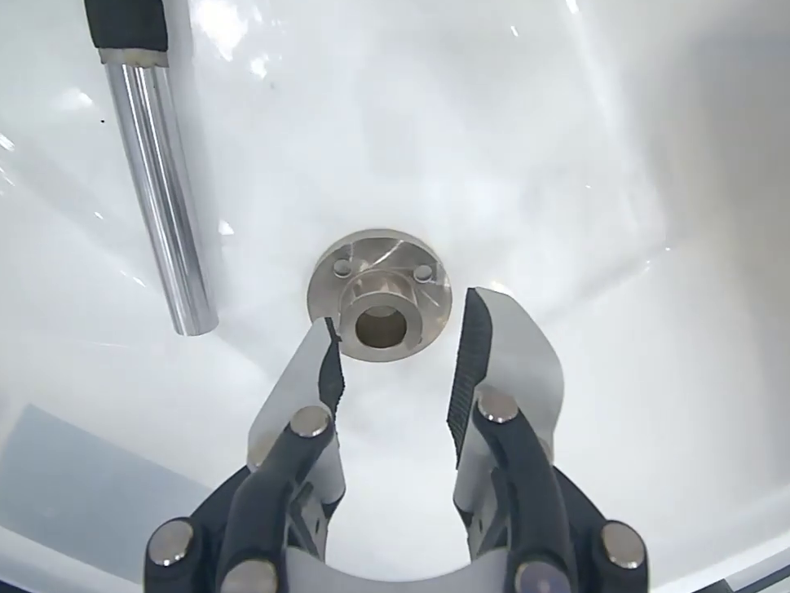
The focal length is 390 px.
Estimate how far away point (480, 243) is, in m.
0.163
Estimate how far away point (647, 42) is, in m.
0.127
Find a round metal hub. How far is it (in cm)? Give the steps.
Location: (383, 286)
Edge pixels: (334, 243), (426, 345)
Span in pixels = √((426 - 334)² + (345 - 243)²) = 137 px
Actual span ≈ 6.0 cm
Distance = focal length × actual span / span in pixels = 390 × 6.0 / 137 = 17.1 cm
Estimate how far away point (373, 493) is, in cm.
24.3
